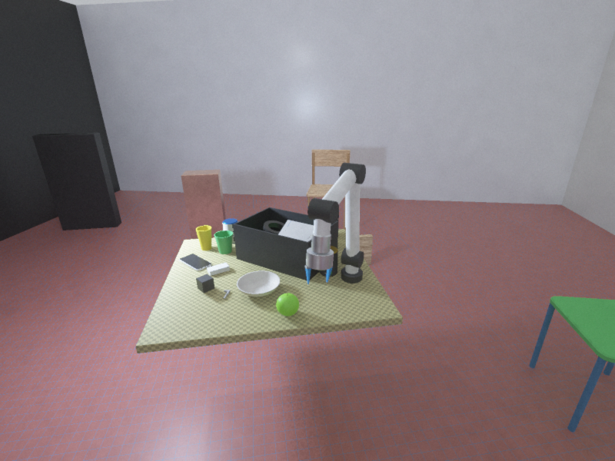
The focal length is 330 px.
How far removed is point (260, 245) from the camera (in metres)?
1.391

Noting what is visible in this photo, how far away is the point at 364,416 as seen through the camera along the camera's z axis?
1.600 m

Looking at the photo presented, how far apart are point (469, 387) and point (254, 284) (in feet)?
4.288

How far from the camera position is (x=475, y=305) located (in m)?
2.404

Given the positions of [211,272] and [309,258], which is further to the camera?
[211,272]

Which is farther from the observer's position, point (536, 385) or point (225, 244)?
point (536, 385)

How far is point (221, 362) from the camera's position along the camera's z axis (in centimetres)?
192.6

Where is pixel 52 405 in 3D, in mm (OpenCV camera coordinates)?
(-1288, 884, 1672)

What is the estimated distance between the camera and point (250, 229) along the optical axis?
138.9cm

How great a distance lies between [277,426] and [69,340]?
4.907 feet

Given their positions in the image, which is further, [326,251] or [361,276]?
[361,276]

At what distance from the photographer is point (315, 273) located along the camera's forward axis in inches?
53.55

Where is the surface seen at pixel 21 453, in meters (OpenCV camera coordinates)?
(-1.254, 0.978, 1.450)

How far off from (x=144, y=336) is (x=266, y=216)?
0.774 meters

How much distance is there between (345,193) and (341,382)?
47.21 inches

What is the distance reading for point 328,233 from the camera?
98.2 centimetres

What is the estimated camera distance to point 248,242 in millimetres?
1421

